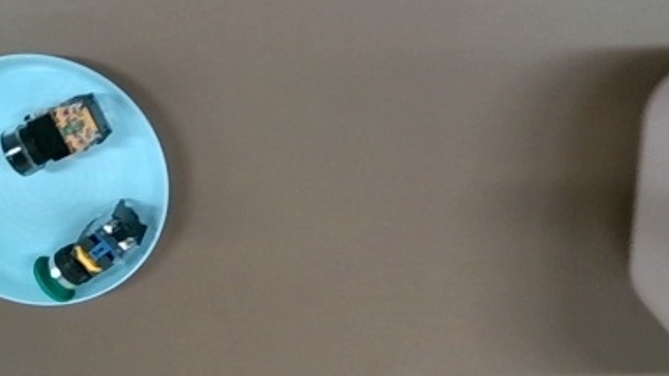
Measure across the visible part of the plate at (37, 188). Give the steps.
Real size ≈ 18.3 cm
Opposite edges: (37, 55), (37, 304)
Size in pixels = 304 - 55 = 249 px
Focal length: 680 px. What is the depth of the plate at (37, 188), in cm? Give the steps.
Distance = focal length * real size / size in pixels = 680 * 18.3 / 249 = 50.0 cm
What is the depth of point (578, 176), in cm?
50.0
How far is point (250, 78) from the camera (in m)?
0.48
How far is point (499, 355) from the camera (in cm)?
53.4
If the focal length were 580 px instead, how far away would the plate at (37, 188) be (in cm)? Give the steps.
Distance = focal length * real size / size in pixels = 580 * 18.3 / 249 = 42.6 cm
